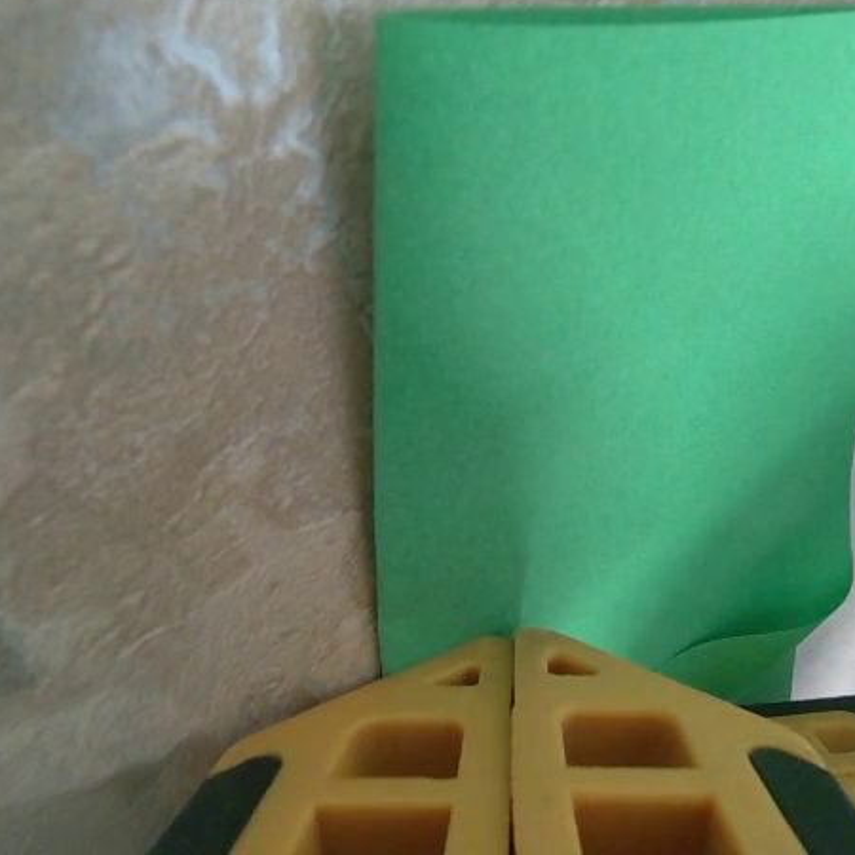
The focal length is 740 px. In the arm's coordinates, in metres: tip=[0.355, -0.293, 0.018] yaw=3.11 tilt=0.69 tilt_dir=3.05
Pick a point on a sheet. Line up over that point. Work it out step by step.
Sheet: pixel (643, 323)
Where the gripper would land: (503, 660)
Error right in the image: about 0.018 m
Error up in the image: about 0.043 m
Image right, in the arm's axes = (cos(yaw), sin(yaw)) = (cos(3.11), sin(3.11)) = (-1.000, 0.032)
Image up, in the arm's axes = (-sin(yaw), cos(yaw)) = (-0.032, -1.000)
Move = error right * image right + error up * image up = 0.018 * (-1.000, 0.032) + 0.043 * (-0.032, -1.000) = (-0.019, -0.042) m
Goal = tip + move = (0.355, -0.293) + (-0.019, -0.042) = (0.336, -0.335) m
Length of the move = sqrt((-0.019)^2 + (-0.042)^2) = 0.046 m
Lined up before moving (within 0.02 m)? 0.046 >= 0.02, so no
